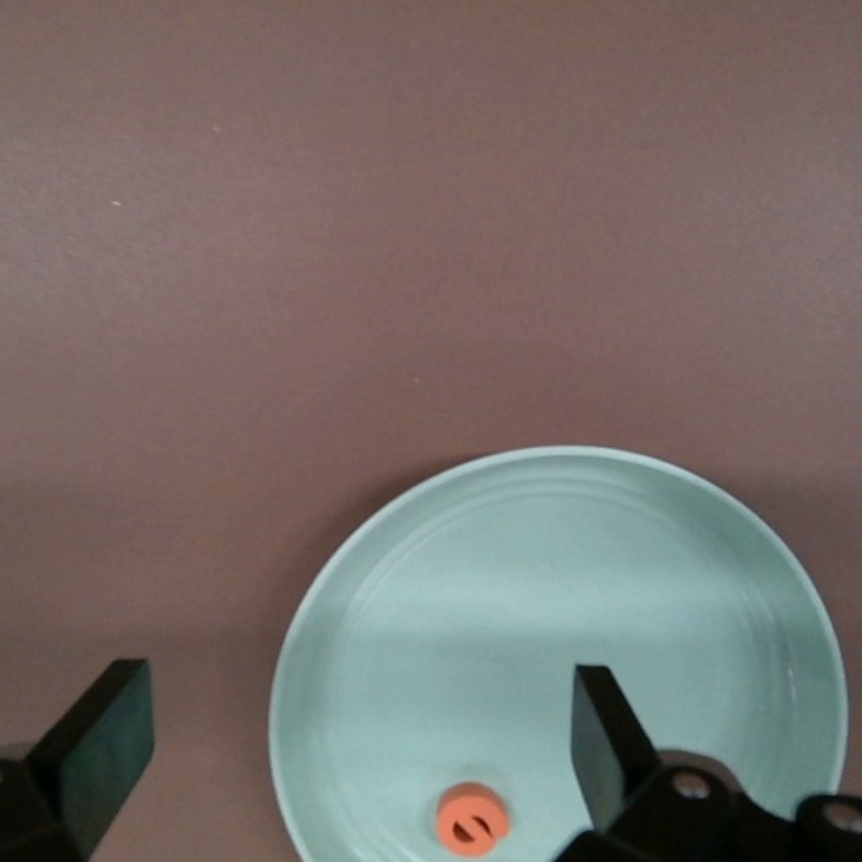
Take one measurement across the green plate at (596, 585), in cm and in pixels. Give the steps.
True size ≈ 18.8 cm
Opposite edges: (270, 702), (824, 604)
Size in pixels = √((824 - 270)² + (702 - 604)²) = 563 px
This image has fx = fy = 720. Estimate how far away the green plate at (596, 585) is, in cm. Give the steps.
Depth = focal length · true size / size in pixels = 720 · 18.8 / 563 = 24.0 cm
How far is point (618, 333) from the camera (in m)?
0.257
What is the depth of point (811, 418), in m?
0.260
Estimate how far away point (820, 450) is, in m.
0.261
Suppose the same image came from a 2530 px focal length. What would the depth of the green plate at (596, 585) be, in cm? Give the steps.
Depth = focal length · true size / size in pixels = 2530 · 18.8 / 563 = 84.5 cm
